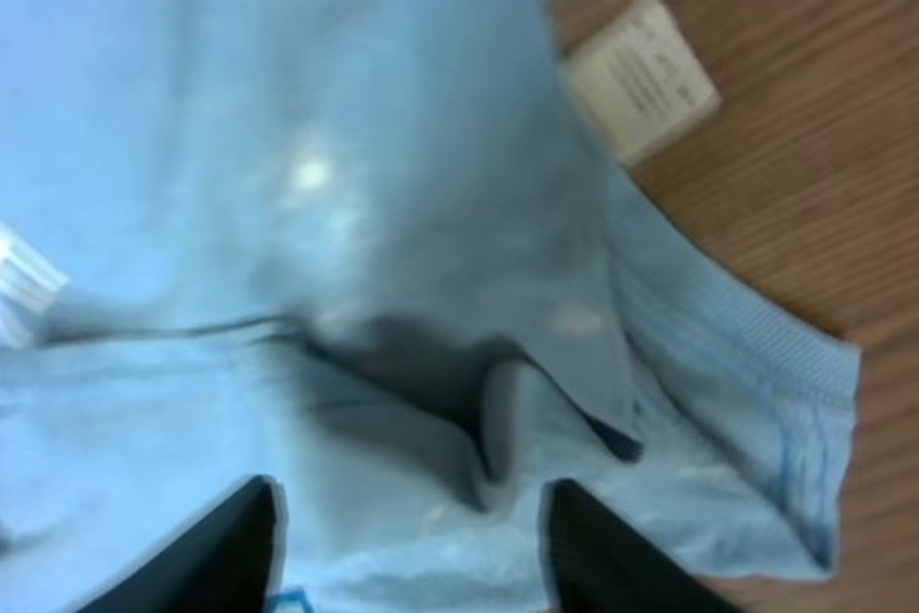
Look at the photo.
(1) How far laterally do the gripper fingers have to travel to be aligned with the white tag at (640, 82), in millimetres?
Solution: 51 mm right, approximately.
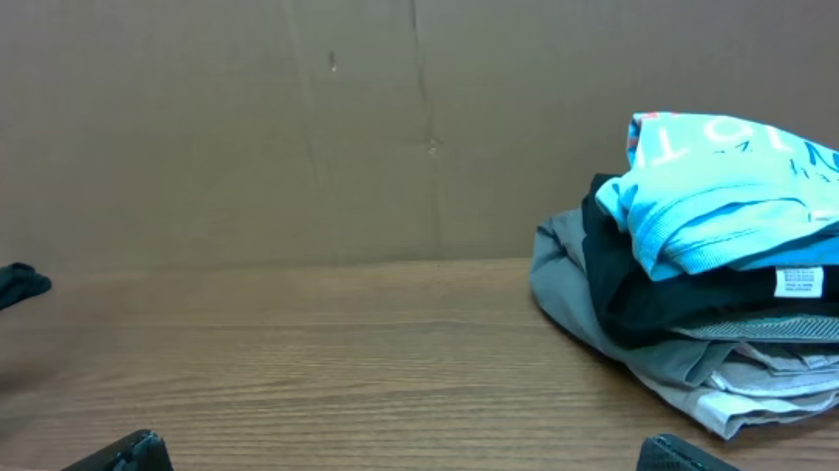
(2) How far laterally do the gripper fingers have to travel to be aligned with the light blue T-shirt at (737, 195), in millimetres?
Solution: 216 mm right, approximately.
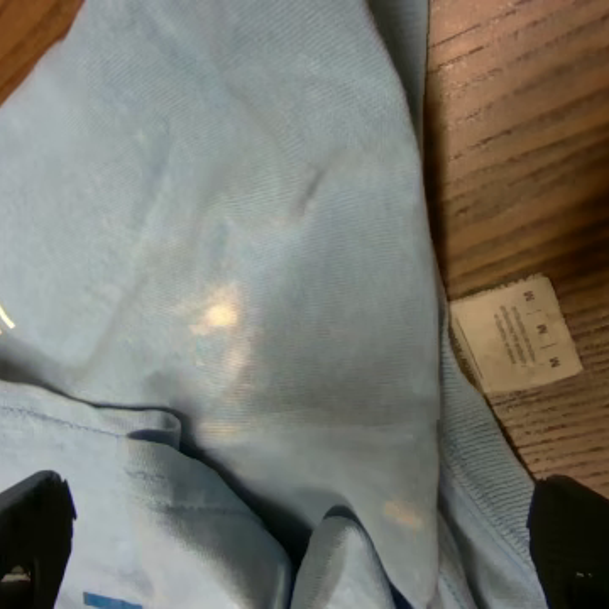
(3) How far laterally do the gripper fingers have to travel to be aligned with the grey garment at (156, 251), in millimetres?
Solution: 41 mm left, approximately.
